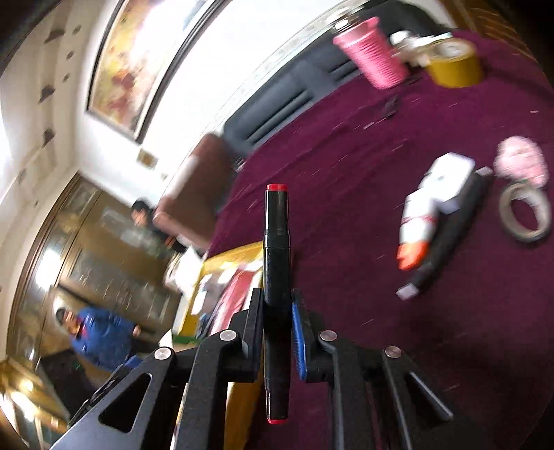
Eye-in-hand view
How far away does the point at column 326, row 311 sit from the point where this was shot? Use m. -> 0.217 meters.
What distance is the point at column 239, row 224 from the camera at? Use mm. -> 503 millimeters.
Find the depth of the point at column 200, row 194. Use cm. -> 150.4 centimeters.
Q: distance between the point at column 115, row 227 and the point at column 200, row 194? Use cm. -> 219.0 centimeters.
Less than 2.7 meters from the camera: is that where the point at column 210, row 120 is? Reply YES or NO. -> YES.
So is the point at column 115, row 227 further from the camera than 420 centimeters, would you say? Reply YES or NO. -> NO.
